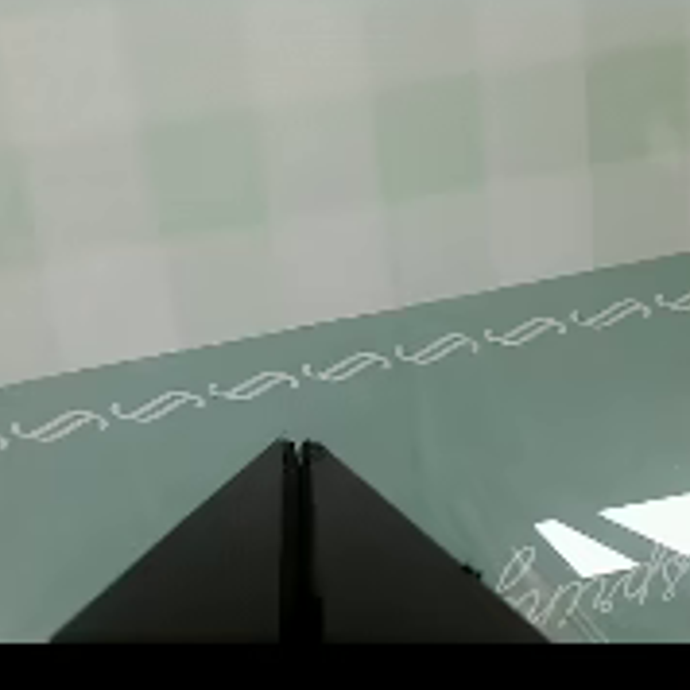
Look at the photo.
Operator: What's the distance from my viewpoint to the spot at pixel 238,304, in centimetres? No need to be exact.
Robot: 33 centimetres
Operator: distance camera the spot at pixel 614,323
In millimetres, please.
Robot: 363 millimetres
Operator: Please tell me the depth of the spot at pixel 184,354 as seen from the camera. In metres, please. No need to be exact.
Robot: 0.33 metres
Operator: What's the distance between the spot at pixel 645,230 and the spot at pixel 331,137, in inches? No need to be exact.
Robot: 5 inches
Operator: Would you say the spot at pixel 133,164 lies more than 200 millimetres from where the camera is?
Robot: Yes
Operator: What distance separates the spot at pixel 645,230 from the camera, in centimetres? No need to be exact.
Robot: 35 centimetres
